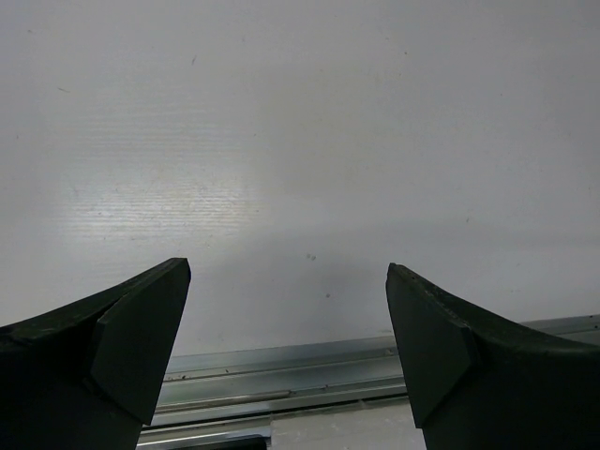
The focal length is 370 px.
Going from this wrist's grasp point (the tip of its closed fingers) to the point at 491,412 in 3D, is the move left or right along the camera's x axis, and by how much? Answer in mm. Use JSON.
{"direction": "right", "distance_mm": 43}

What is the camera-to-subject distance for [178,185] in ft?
1.090

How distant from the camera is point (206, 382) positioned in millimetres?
343

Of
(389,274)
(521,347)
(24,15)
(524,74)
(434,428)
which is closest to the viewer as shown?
(521,347)

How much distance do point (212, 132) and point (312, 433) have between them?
29.4 centimetres

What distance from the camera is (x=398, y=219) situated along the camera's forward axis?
36.1 centimetres

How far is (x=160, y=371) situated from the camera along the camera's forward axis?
123 mm

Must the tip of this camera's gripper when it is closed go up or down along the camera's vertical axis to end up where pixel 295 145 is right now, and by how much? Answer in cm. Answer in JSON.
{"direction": "up", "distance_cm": 9.4}

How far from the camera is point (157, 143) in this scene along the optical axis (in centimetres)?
33.0

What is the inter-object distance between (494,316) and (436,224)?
0.291 metres

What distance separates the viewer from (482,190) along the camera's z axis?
373 mm

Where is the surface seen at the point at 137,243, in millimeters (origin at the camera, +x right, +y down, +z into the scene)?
(-145, 13, 327)

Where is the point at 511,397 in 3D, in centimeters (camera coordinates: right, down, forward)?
(3.6, 2.9, 6.3)

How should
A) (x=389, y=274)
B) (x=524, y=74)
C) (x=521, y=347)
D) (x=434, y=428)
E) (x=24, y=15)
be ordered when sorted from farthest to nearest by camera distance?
(x=524, y=74)
(x=24, y=15)
(x=389, y=274)
(x=434, y=428)
(x=521, y=347)

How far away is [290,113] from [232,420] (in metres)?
0.296

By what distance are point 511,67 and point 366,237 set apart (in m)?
0.236

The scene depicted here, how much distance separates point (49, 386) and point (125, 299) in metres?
0.032

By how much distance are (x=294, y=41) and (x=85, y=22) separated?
0.187 meters

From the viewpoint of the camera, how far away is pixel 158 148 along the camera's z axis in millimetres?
330

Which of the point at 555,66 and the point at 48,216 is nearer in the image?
the point at 48,216

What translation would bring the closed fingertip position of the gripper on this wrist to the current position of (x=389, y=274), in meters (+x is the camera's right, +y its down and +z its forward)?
(0.042, 0.002, -0.003)

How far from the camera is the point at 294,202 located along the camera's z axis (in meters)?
0.347

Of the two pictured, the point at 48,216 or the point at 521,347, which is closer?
the point at 521,347

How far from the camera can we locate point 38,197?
0.316 meters

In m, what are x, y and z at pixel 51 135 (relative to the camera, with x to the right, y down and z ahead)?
(-0.217, -0.081, 0.318)

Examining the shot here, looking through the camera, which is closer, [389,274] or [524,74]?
[389,274]

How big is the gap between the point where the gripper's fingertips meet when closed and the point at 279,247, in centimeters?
19.6
